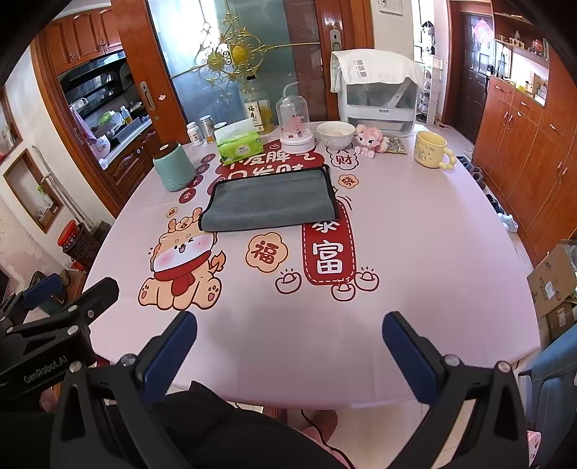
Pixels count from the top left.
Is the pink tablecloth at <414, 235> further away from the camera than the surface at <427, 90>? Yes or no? no
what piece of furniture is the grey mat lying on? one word Table
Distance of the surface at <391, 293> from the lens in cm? 33.0
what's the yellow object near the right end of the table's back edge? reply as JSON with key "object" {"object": "mug"}
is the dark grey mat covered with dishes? No, the mat is empty.
